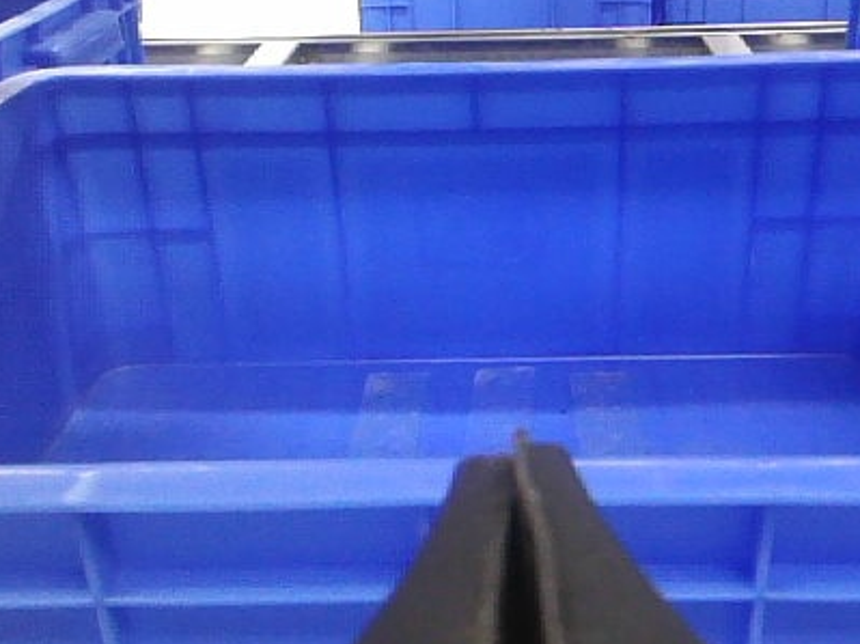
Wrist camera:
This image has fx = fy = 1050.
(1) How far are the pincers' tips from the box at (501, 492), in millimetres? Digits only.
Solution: 18
